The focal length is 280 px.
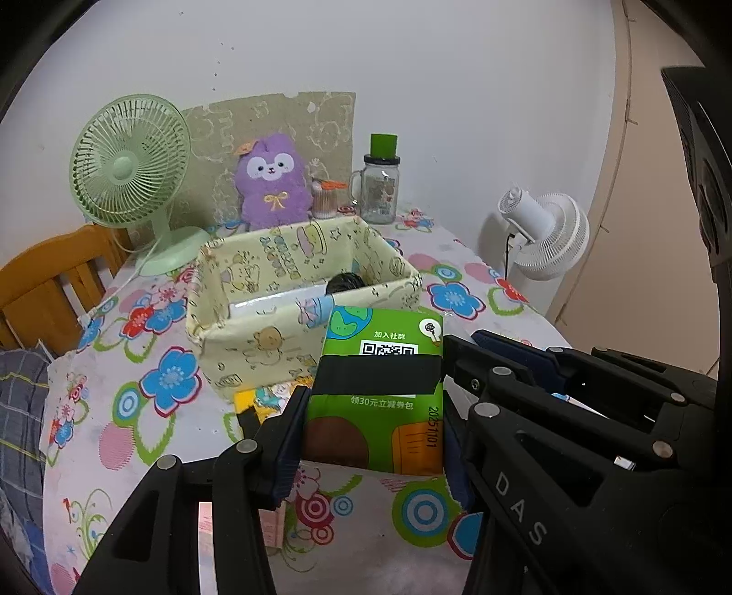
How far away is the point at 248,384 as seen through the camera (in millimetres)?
223

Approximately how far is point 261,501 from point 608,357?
14.4 centimetres

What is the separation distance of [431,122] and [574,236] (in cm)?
47.2

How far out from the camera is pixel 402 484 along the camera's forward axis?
19.6 centimetres

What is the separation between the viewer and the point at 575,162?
757 millimetres

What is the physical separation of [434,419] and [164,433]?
0.841 feet

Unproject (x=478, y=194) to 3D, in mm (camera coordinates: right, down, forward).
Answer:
(332, -380, 746)

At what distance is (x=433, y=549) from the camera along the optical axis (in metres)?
0.15

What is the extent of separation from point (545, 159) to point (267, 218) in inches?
36.07

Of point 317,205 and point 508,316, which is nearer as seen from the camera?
point 508,316

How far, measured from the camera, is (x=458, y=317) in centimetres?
35.1

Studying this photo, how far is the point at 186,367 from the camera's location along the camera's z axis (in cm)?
26.5

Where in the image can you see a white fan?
[546, 233]

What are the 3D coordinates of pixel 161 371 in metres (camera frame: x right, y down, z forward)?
(-0.238, 0.059, 0.255)

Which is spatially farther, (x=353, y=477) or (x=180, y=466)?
(x=353, y=477)

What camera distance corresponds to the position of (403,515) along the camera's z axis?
0.18 metres

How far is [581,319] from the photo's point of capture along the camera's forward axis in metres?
1.05

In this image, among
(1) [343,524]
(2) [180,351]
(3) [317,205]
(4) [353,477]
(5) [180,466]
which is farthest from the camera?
(3) [317,205]

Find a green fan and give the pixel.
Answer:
(130, 169)
